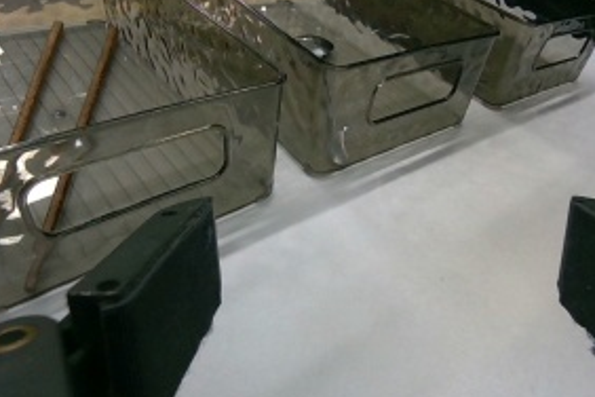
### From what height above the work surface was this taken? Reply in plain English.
The lens's height over the work surface is 0.184 meters.

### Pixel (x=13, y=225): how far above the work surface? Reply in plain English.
Measured up from the work surface, pixel (x=13, y=225) is at 0.046 meters.

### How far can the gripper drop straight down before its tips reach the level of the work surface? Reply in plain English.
To bring its tips level with the work surface, the hand must descend 0.107 meters.

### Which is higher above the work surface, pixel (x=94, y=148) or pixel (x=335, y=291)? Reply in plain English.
Of pixel (x=94, y=148) and pixel (x=335, y=291), pixel (x=94, y=148) is higher.

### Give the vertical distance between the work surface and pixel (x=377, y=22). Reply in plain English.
Measured up from the work surface, pixel (x=377, y=22) is at 0.035 meters.

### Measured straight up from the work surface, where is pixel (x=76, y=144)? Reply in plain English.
Pixel (x=76, y=144) is 0.072 meters above the work surface.

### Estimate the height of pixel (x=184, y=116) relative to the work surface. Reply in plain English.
Relative to the work surface, the height of pixel (x=184, y=116) is 0.072 meters.

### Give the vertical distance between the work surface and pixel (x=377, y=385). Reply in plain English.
Measured up from the work surface, pixel (x=377, y=385) is at 0.000 meters.

